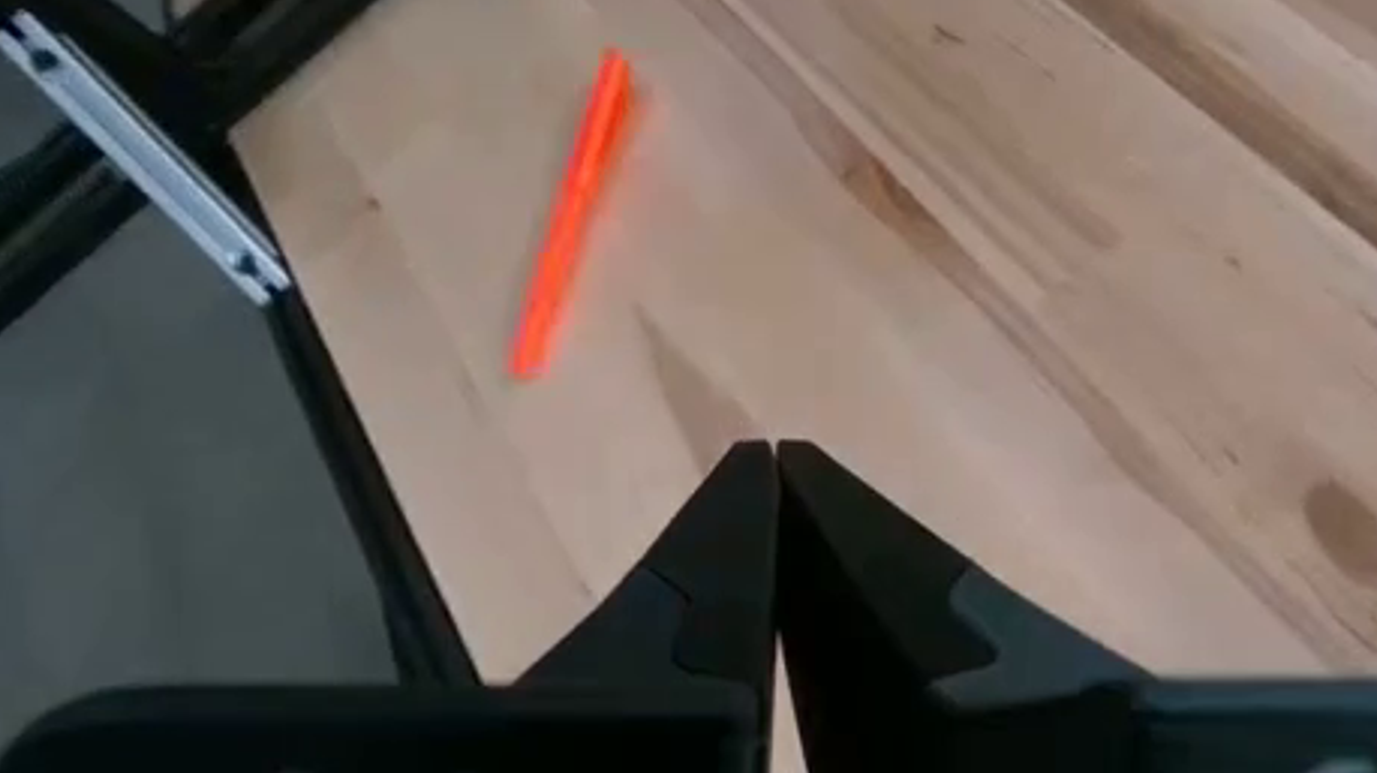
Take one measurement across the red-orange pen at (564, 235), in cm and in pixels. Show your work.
True size ≈ 13.9 cm
Endpoints: (518, 377), (623, 57)
Apparent size = √((623 - 518)² + (377 - 57)²) = 337 px
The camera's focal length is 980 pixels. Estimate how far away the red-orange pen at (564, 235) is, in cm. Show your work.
Distance from the camera = focal length × true size / apparent size = 980 × 13.9 / 337 = 40.4 cm
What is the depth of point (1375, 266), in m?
0.289
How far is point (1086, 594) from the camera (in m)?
0.288
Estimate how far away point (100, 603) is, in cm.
157.5
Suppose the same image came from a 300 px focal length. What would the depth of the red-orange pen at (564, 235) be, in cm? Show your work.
Distance from the camera = focal length × true size / apparent size = 300 × 13.9 / 337 = 12.4 cm
